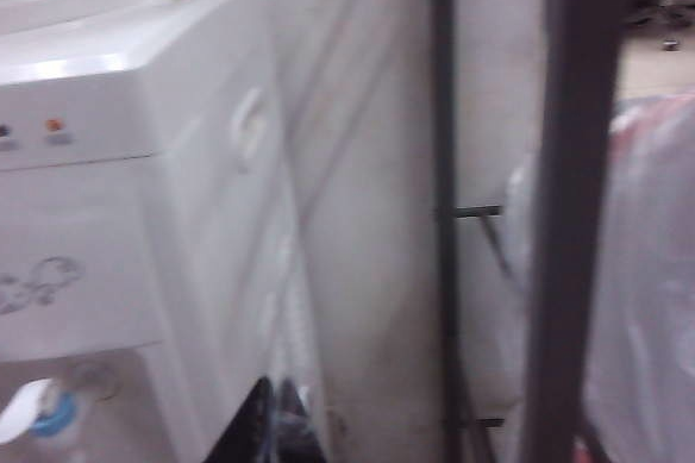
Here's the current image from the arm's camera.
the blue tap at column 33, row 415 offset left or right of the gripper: Left 131 millimeters.
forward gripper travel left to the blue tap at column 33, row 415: 97 millimeters.
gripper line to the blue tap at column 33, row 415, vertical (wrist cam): Down 152 millimeters.
